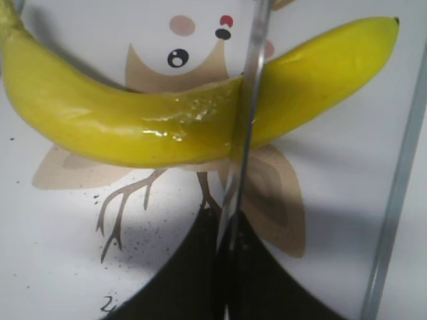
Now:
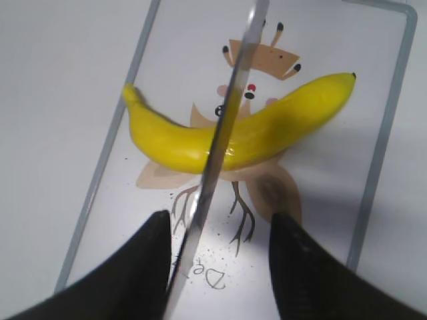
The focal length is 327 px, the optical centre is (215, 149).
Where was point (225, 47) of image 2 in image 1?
out of view
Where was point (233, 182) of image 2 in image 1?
[200, 173]
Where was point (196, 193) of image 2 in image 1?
[140, 193]
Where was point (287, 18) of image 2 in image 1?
out of view
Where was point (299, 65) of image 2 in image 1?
out of view
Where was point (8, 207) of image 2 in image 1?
out of view
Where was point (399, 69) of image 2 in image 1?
out of view
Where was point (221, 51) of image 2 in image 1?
out of view
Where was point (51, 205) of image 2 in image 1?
out of view
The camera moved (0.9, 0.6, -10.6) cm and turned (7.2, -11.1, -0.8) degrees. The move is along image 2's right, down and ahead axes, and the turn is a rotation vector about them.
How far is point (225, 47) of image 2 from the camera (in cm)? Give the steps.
Same point in image 1: out of view, so can't triangulate
Depth by eye ≈ 28.4 cm
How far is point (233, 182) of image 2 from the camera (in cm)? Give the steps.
Same point in image 1: (200, 173)
Lens distortion: small
With the camera's turn undone = (200, 173) rotated by (-7.2, 11.1, 0.8) degrees = (263, 216)
Disparity in y = 216 - 182 = 34 px
Pixels from centre = 216 - 149 = 67 px
Depth = (focal length · move down - pixels from centre · move ahead) / disparity = (327 · 0.6 - 67 · (-10.6)) / 34 = (196.2 - (-710.2)) / 34 = 906.4 / 34 = 26.7 cm
